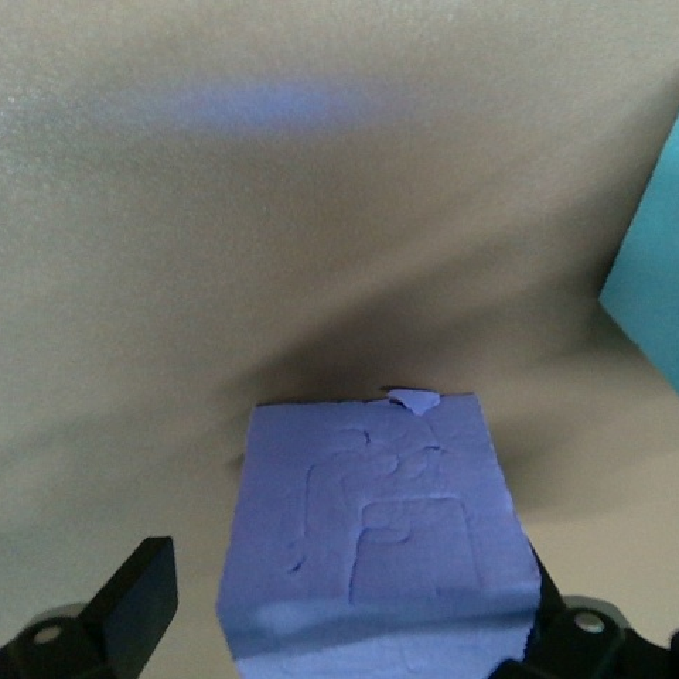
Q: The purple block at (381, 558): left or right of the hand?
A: right
